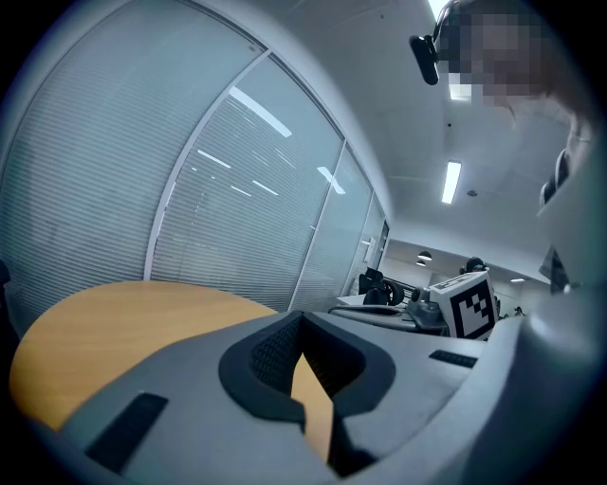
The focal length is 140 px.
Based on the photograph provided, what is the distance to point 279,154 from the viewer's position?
877 mm

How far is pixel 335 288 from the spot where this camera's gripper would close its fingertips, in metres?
1.945

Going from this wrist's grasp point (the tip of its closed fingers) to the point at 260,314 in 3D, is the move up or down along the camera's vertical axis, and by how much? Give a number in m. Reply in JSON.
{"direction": "down", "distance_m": 0.309}

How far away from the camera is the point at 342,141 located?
1.319m

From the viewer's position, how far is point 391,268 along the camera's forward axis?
436.4cm

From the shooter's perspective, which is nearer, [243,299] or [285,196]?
[243,299]

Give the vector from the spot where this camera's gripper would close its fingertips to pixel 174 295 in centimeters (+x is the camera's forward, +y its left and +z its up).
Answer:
(37.8, 58.8, -18.0)

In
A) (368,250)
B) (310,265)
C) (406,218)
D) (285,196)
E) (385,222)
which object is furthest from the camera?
(406,218)

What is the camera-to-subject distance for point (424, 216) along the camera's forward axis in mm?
3254

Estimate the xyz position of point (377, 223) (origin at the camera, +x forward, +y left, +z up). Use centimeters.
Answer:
(268.1, -148.6, 40.0)

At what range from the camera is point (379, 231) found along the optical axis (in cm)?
288.5

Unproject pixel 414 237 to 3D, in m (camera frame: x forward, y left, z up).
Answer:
(3.303, -2.991, 0.152)

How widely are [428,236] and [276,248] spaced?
13.427 feet

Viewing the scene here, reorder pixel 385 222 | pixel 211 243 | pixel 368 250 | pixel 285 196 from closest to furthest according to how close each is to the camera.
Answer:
pixel 211 243 < pixel 285 196 < pixel 368 250 < pixel 385 222

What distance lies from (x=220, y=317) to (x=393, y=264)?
5.119 meters

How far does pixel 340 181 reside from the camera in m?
1.429

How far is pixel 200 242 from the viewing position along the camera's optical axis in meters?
0.668

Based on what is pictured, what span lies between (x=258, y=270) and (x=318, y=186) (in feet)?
2.838

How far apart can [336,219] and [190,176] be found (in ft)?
4.362

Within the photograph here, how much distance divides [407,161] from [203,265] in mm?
3680

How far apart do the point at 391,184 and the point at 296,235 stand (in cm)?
293.1

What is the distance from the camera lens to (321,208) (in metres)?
1.315

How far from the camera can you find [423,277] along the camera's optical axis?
12.438 feet

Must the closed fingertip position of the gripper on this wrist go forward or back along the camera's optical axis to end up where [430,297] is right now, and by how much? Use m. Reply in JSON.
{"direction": "forward", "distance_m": 0.029}

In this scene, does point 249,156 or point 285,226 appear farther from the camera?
point 285,226

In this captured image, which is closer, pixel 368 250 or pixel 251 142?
pixel 251 142

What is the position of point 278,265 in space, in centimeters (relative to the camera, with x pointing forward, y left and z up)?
(110.0, 20.0, -17.9)
